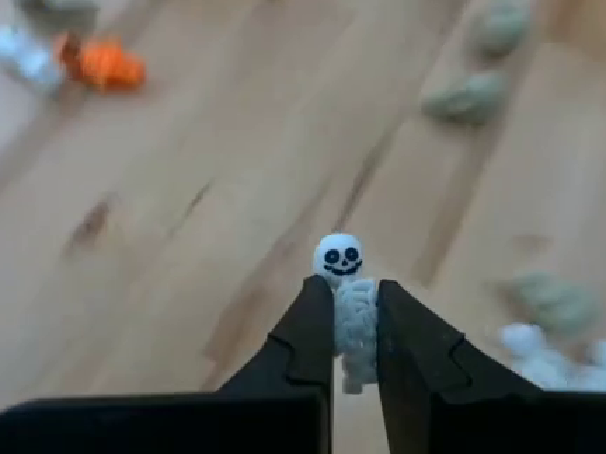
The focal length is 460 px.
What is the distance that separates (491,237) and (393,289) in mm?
110

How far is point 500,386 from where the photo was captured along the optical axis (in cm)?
6.0

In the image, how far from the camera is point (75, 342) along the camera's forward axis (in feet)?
0.526

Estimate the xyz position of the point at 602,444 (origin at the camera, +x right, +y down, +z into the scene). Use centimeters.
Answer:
(2.4, 1.7, 3.6)

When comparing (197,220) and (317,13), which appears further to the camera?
(317,13)

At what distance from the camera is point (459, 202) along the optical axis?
196 millimetres

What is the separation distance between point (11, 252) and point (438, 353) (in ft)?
0.527

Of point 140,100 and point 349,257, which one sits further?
point 140,100

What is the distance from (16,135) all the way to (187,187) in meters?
0.071

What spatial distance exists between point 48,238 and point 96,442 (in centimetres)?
15.6

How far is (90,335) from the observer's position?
0.162 meters

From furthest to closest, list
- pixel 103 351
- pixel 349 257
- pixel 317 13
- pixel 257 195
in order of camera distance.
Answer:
pixel 317 13
pixel 257 195
pixel 103 351
pixel 349 257

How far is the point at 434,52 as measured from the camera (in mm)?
219

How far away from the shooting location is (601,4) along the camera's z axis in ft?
0.800

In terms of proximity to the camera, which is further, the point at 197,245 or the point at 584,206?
the point at 584,206

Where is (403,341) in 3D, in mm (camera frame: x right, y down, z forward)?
(17, 20, 79)

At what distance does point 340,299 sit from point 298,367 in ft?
0.117

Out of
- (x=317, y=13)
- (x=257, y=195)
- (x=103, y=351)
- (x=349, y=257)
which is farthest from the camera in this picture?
(x=317, y=13)

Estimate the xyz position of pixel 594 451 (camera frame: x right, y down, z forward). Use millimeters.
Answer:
(24, 18, 36)

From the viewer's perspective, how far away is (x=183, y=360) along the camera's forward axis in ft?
0.535

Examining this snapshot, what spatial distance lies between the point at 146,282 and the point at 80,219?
0.036 metres

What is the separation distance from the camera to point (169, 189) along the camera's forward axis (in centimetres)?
18.2

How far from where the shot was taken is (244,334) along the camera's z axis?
168 millimetres
